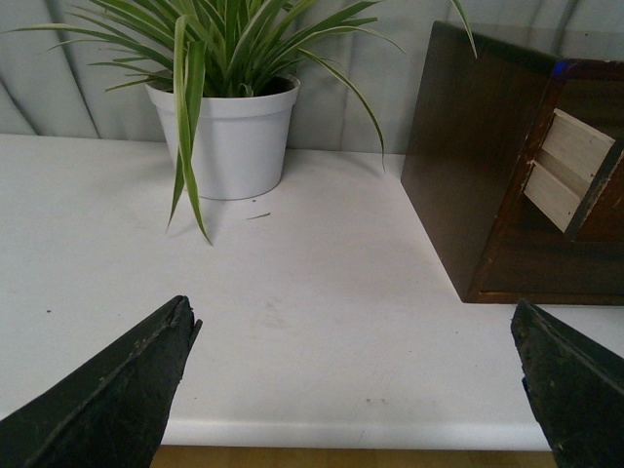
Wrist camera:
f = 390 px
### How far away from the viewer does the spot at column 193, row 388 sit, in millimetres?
~266 millimetres.

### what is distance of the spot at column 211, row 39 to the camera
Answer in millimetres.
~405 millimetres.

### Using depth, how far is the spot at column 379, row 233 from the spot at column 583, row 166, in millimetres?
~234 millimetres.

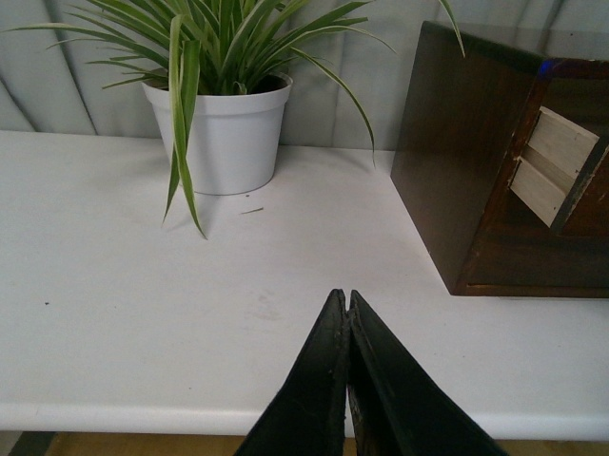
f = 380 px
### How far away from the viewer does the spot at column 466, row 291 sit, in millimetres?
~347 millimetres.

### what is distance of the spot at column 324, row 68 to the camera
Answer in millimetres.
~474 millimetres.

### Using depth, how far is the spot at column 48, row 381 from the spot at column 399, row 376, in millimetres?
~282 millimetres.

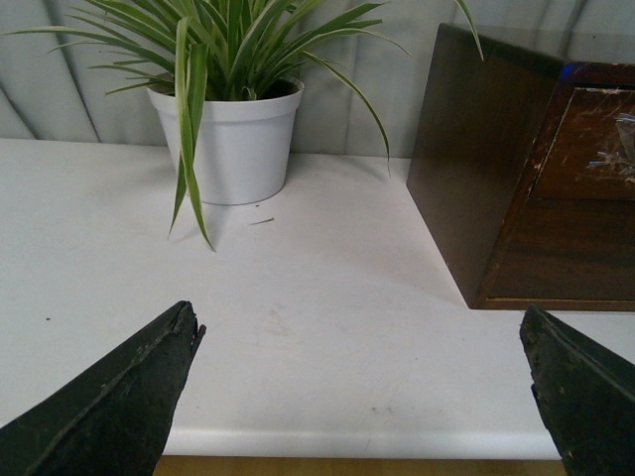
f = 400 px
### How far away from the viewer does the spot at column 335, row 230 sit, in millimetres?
~454 millimetres.

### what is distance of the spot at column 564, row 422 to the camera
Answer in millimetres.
~84 millimetres.

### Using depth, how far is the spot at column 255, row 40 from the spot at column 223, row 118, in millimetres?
~82 millimetres.

